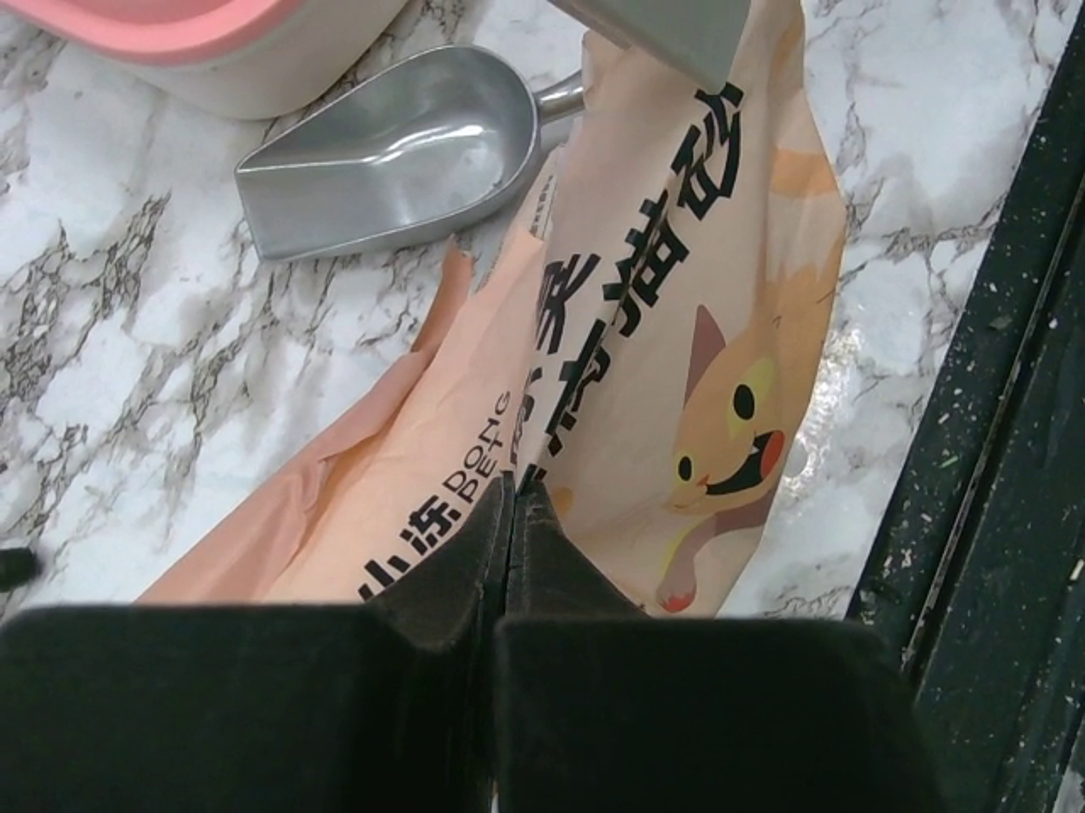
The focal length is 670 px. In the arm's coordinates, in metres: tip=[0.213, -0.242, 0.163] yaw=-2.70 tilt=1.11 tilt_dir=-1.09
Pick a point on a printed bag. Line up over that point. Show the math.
Printed bag: pixel (680, 341)
Where the gripper would land: (559, 533)
Offset right in the picture ≈ 0.039 m
Offset up in the picture ≈ 0.039 m
Picture right, in the arm's axes = (cos(yaw), sin(yaw)) = (cos(-2.70), sin(-2.70)) = (-0.904, -0.427)
Picture up, in the arm's axes = (-sin(yaw), cos(yaw)) = (0.427, -0.904)
Move = offset right × picture right + offset up × picture up = 0.039 × (-0.904, -0.427) + 0.039 × (0.427, -0.904) = (-0.019, -0.052) m
Target = tip + move = (0.213, -0.242) + (-0.019, -0.052) = (0.194, -0.294) m
Length of the move = √((-0.019)² + (-0.052)²) = 0.055 m
Already lined up (within 0.02 m)? 0.055 ≥ 0.02, so no
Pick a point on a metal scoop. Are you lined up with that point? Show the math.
Metal scoop: pixel (390, 170)
Where the gripper would land: (559, 533)
Offset right in the picture ≈ -0.081 m
Offset up in the picture ≈ 0.175 m
Picture right, in the arm's axes = (cos(yaw), sin(yaw)) = (cos(-2.70), sin(-2.70)) = (-0.904, -0.427)
Picture up, in the arm's axes = (-sin(yaw), cos(yaw)) = (0.427, -0.904)
Move = offset right × picture right + offset up × picture up = -0.081 × (-0.904, -0.427) + 0.175 × (0.427, -0.904) = (0.148, -0.124) m
Target = tip + move = (0.213, -0.242) + (0.148, -0.124) = (0.361, -0.366) m
Length of the move = √(0.148² + (-0.124)²) = 0.193 m
Lined up (within 0.02 m)? 0.193 ≥ 0.02, so no
